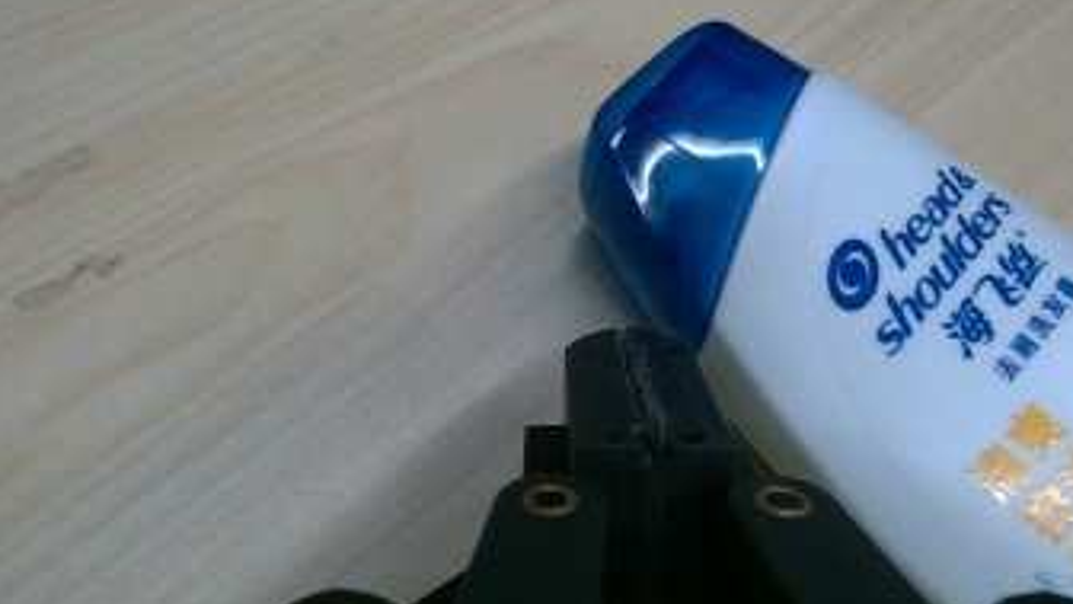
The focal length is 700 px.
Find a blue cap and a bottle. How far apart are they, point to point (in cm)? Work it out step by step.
Blue cap: at (688, 126), depth ≈ 11.4 cm
Bottle: at (953, 369), depth ≈ 9.9 cm
Difference in the image plane ≈ 5.3 cm
Depth difference = 11.4 − 9.9 = 1.5 cm
Straight-line distance = √(difference in the image plane² + depth difference²) = √(5.3² + 1.5²) = 5.5 cm
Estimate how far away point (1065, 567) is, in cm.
9.1
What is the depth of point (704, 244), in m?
0.112
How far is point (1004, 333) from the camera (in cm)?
9.9
